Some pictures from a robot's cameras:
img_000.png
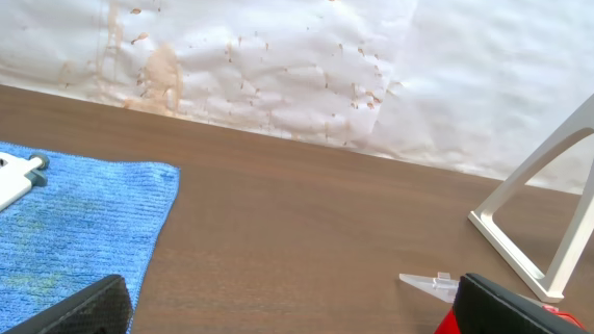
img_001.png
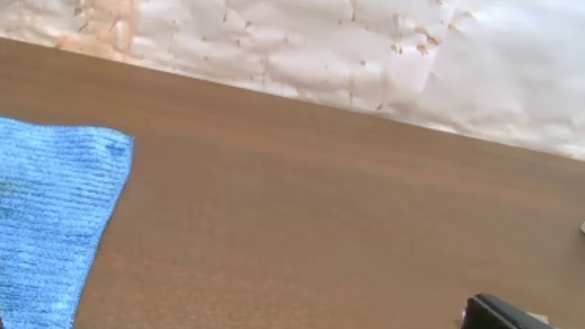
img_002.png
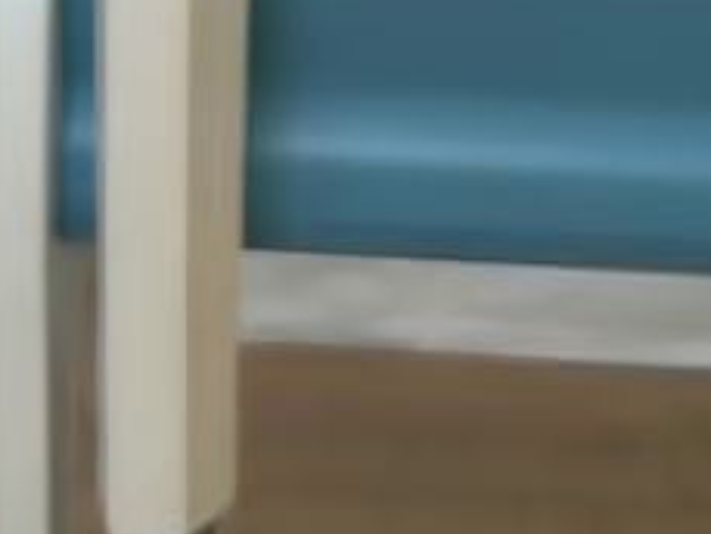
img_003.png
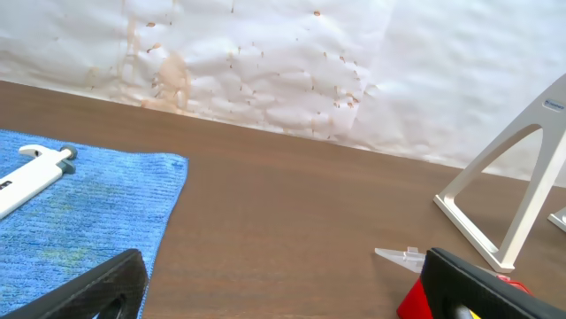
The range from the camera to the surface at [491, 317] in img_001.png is 89 mm.
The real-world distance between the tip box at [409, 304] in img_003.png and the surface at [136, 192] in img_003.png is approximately 334 mm.
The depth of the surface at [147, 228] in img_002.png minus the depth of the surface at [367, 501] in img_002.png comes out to -273 mm.
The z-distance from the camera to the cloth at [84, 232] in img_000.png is 309 mm.
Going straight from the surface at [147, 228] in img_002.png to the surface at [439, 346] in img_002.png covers 381 mm.
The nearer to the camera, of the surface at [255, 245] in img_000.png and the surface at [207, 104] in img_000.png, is the surface at [255, 245] in img_000.png.
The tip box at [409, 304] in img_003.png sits 292 mm from the camera.
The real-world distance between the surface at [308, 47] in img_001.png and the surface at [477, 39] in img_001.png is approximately 200 mm.
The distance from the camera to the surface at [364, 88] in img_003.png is 611 mm.
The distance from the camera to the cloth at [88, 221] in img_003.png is 301 mm.
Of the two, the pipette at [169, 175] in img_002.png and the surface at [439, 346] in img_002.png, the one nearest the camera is the pipette at [169, 175] in img_002.png.
